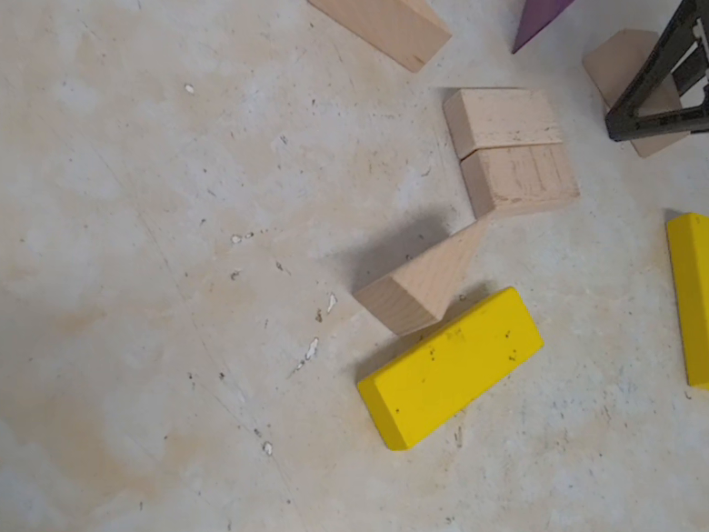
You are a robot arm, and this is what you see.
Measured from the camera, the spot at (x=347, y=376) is 10.0 in away.
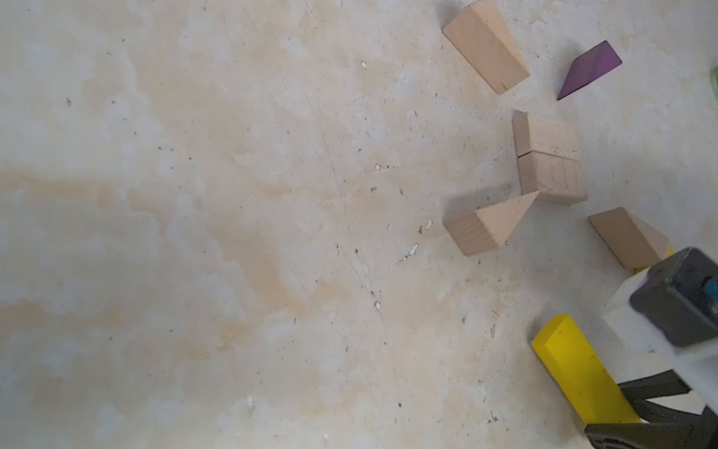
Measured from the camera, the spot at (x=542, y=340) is 11.8 in away.
